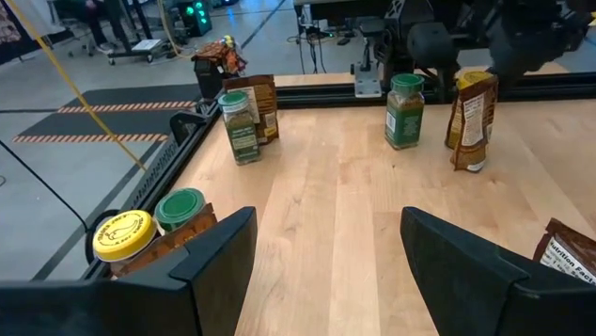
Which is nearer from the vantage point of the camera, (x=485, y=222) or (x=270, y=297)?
(x=270, y=297)

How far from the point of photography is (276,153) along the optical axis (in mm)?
510

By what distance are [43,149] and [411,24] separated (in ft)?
9.31

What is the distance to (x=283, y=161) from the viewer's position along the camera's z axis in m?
0.49

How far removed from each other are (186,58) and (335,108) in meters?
3.54

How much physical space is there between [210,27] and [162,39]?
0.76 meters

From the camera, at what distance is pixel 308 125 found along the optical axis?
570 millimetres

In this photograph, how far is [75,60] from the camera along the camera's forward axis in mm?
4118

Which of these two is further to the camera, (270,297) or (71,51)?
(71,51)

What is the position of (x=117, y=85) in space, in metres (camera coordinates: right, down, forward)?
(-1.902, -0.873, 3.221)

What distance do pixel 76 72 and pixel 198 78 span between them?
7.601 feet

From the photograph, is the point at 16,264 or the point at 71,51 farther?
the point at 71,51

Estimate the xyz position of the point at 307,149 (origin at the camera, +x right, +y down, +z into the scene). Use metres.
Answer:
(0.017, -0.031, 0.509)

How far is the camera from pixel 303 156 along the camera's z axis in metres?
0.49

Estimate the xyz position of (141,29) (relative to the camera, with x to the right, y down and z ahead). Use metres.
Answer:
(-2.129, -1.879, 4.149)

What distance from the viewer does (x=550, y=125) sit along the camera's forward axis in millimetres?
484

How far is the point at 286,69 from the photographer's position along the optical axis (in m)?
3.00

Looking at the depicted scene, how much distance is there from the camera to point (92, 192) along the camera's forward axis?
6.029ft

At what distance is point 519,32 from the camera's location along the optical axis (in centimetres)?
30.3

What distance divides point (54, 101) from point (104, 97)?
1.928ft

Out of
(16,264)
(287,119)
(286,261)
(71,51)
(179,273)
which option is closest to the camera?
(179,273)

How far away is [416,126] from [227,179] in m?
0.30

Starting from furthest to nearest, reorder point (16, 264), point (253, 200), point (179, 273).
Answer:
1. point (16, 264)
2. point (253, 200)
3. point (179, 273)
